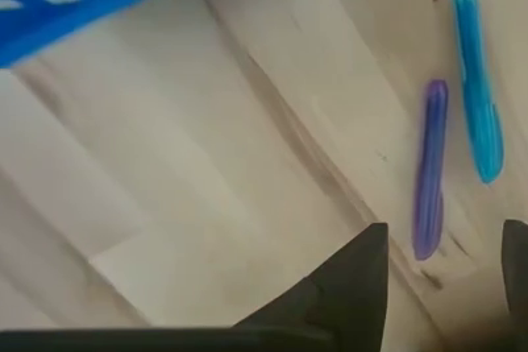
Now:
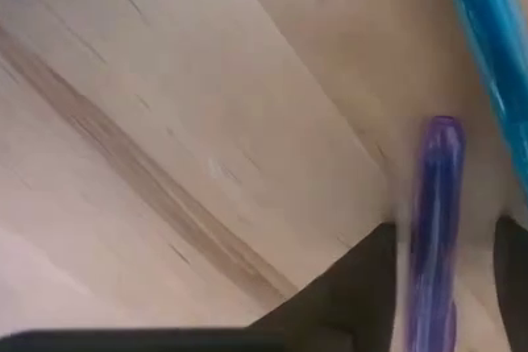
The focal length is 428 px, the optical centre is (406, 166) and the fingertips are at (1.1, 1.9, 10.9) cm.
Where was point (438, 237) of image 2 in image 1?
[435, 148]
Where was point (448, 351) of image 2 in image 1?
[437, 227]
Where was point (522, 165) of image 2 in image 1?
[469, 108]
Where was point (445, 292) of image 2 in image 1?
[437, 182]
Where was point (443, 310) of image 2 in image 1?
[435, 195]
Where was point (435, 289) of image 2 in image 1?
[431, 180]
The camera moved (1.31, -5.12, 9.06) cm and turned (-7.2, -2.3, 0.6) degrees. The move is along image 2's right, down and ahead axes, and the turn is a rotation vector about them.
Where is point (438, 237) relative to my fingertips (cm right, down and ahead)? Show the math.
Same point in image 1: (435, 148)
Lens distortion: small
Without the rotation = (435, 148) rotated by (7.2, 2.3, -0.6) degrees = (452, 93)
Disparity in y = 93 − 237 = -144 px
Pixels from centre = 93 − 166 = -73 px
Depth = (focal length × move down − pixels from centre × move ahead) / disparity = (428 × (-5.12) − (-73) × 9.06) / (-144) = (-2191.36 − (-661.38)) / (-144) = -1529.98 / (-144) = 10.6 cm
Right of the camera = (x − centre x) × depth / focal length = (438 − 406) × 10.6 / 428 = 0.8 cm
Down from the camera = (y − centre y) × depth / focal length = (237 − 166) × 10.6 / 428 = 1.8 cm
Offset = (right, down, depth) − fingertips = (0.8, 1.8, 10.6) − (1.1, 1.9, 10.9) = (-0.3, -0.1, -0.3) cm
Between the fingers? yes
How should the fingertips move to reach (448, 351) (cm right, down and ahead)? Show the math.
Same point in image 1: (437, 227)
Lens distortion: small
Without the rotation = (437, 227) rotated by (7.2, 2.3, -0.6) degrees = (454, 173)
Disparity in y = 173 − 351 = -178 px
Pixels from centre = 173 − 166 = 7 px
Depth = (focal length × move down − pixels from centre × move ahead) / disparity = (428 × (-5.12) − 7 × 9.06) / (-178) = (-2191.36 − 63.42) / (-178) = -2254.78 / (-178) = 12.7 cm
Right of the camera = (x − centre x) × depth / focal length = (448 − 406) × 12.7 / 428 = 1.2 cm
Down from the camera = (y − centre y) × depth / focal length = (351 − 166) × 12.7 / 428 = 5.5 cm
Offset = (right, down, depth) − fingertips = (1.2, 5.5, 12.7) − (1.1, 1.9, 10.9) = (0.1, 3.6, 1.8) cm
Between the fingers? no
